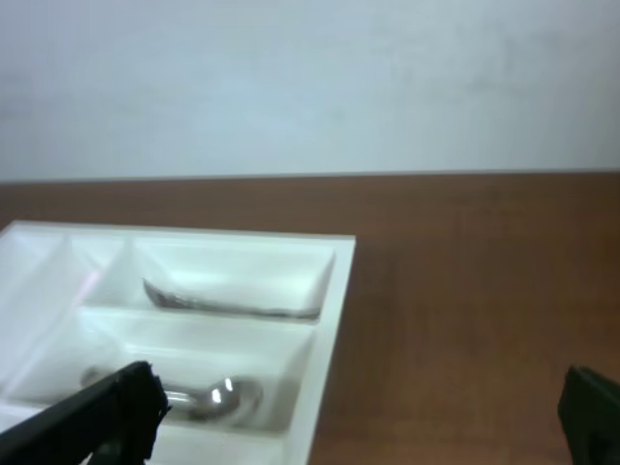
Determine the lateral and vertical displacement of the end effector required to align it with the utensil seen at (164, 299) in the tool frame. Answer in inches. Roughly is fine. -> 9 in left / 8 in down
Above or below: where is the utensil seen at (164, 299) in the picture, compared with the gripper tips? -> above
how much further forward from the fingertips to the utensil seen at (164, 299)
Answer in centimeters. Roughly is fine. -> 32 cm
